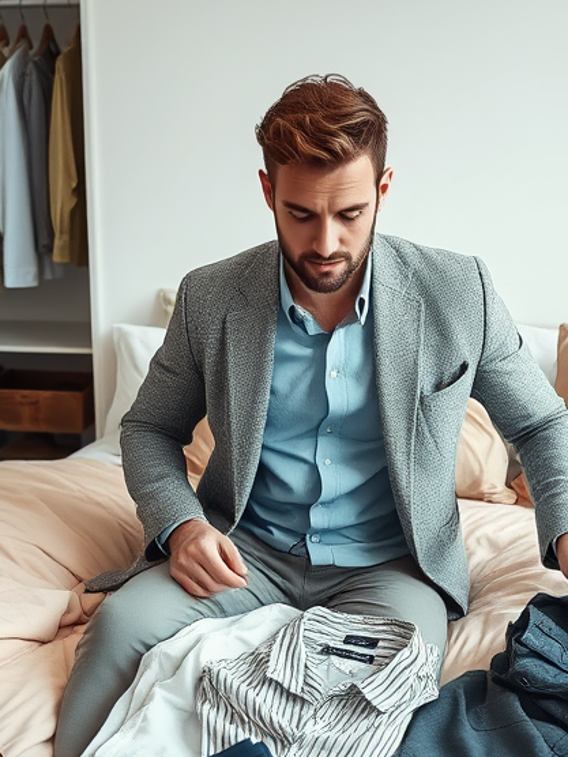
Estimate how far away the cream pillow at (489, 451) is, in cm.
253.8
